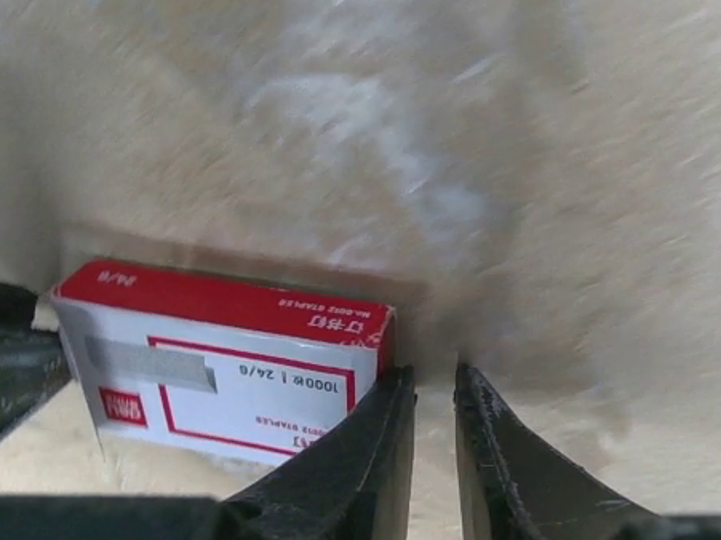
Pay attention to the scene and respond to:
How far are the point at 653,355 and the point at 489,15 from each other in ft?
0.237

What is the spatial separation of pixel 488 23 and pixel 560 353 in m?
0.066

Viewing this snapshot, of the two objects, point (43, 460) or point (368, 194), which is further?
point (43, 460)

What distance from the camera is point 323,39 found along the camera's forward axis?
0.377ft

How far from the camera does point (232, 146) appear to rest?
13.1 cm

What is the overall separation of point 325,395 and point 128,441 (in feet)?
0.262

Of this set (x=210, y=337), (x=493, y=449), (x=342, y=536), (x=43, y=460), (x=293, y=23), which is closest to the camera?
(x=342, y=536)

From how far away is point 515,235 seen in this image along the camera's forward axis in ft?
0.410

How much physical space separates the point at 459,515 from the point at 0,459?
5.46 inches

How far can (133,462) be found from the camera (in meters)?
0.199

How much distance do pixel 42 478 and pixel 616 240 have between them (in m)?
0.184

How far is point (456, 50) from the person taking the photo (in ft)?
0.359

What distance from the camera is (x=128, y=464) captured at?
0.200 meters

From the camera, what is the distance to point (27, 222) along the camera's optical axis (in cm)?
15.7

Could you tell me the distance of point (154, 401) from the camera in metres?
0.153

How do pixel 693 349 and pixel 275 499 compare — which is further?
pixel 693 349

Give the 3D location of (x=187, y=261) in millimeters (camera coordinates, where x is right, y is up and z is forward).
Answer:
(-36, 2, 151)

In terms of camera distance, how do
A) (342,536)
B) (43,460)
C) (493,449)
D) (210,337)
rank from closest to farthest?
(342,536) < (493,449) < (210,337) < (43,460)

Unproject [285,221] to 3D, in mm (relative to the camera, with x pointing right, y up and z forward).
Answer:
(-14, 9, 138)

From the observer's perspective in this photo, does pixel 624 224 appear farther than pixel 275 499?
Yes

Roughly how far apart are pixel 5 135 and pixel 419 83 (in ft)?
0.278

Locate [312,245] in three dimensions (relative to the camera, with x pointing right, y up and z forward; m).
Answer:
(-0.009, 0.005, 0.139)

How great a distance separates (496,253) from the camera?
12.8cm
